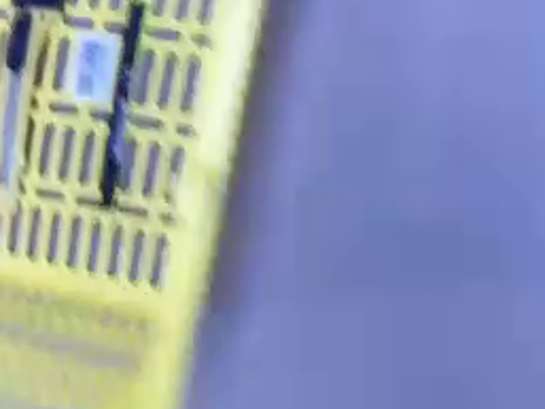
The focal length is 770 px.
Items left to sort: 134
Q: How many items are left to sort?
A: There are 134 items left to sort.
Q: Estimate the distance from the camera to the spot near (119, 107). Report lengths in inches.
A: 17.4 in
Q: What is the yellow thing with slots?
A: A plastic basket or tray
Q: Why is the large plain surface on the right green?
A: It isn't green; it's bluish-purple
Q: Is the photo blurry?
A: Yes, it's blurry
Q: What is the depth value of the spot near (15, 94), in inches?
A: 17.8 in
